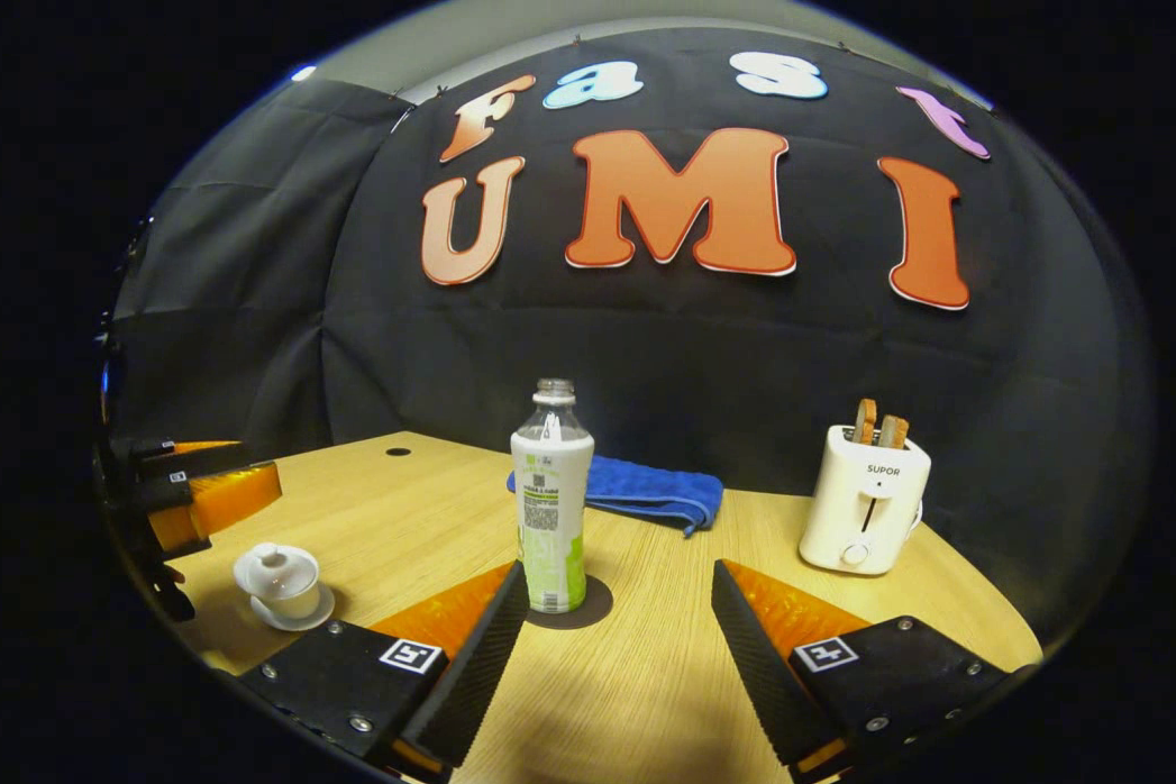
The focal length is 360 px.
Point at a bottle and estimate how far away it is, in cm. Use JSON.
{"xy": [552, 506], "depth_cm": 24.5}
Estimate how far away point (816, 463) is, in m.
0.506
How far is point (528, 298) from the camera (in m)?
0.605
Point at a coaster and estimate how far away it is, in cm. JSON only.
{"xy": [586, 612], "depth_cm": 27.6}
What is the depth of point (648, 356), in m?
0.554
